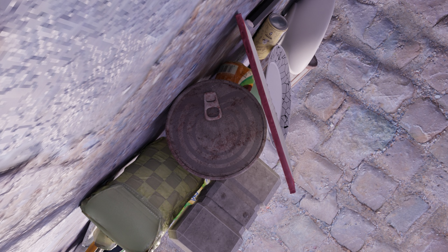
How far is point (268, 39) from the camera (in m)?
0.533
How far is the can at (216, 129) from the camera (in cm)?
43.0
